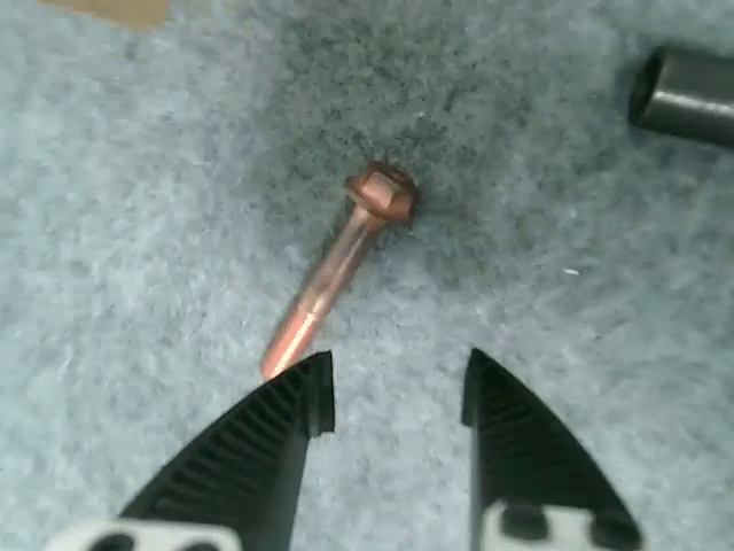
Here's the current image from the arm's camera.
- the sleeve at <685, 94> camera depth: 4.4in
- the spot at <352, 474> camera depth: 6.3in
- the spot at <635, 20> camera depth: 4.6in
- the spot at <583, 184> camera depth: 5.1in
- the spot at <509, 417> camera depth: 3.9in
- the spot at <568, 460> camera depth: 3.4in
